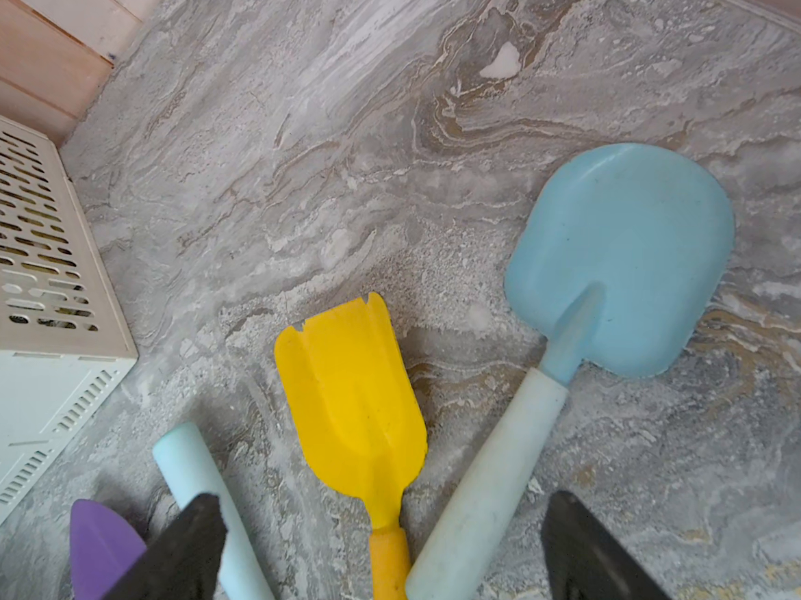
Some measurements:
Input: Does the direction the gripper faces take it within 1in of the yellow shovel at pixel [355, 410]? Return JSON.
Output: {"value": false}
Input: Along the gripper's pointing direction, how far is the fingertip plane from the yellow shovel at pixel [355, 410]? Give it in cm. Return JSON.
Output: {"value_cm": 11.8}
